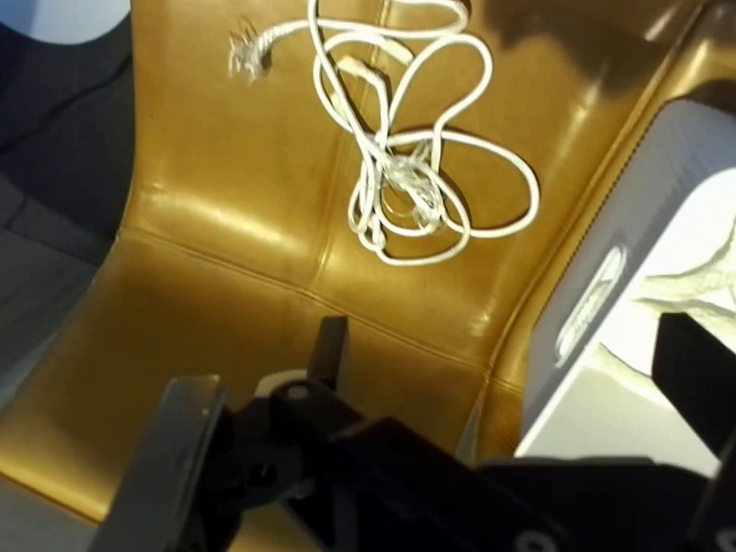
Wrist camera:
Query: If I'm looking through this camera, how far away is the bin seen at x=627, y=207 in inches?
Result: 16.0 in
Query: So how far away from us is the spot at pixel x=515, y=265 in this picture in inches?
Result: 20.8 in
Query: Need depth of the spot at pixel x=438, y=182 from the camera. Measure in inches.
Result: 20.1 in
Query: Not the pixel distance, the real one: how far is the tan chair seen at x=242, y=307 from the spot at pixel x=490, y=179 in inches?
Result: 11.4 in
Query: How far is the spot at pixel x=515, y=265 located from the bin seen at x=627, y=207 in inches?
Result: 5.4 in
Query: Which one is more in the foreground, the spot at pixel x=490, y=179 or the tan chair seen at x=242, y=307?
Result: The spot at pixel x=490, y=179
